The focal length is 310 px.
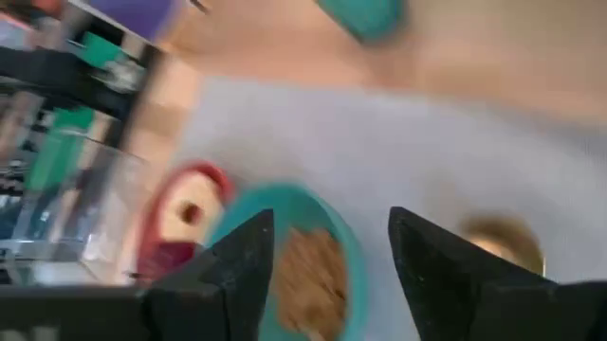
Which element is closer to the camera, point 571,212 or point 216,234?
point 571,212

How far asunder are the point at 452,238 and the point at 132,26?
582 millimetres

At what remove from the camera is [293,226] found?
0.278 meters

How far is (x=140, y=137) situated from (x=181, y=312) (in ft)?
2.106

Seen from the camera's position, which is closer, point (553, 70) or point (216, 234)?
point (553, 70)

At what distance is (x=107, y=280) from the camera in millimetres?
507

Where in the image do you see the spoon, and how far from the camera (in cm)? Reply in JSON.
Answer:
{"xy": [502, 237], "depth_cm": 19.3}

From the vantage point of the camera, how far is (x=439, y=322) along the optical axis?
0.076 meters

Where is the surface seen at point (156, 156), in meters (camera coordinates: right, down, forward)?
(-0.255, -0.021, 0.535)

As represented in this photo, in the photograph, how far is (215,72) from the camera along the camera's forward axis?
0.480 m

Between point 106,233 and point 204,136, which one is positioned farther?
point 106,233

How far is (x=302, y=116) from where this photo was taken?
334 millimetres

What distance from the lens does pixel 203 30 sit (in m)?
0.548

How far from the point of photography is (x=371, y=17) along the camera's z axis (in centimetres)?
28.2

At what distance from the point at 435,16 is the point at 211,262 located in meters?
0.284

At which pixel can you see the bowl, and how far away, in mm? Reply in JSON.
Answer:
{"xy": [313, 256], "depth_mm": 255}

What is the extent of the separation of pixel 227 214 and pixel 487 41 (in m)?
0.252

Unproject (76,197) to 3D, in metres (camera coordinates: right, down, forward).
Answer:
(-0.423, 0.054, 0.569)

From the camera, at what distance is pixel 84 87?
21.03 inches
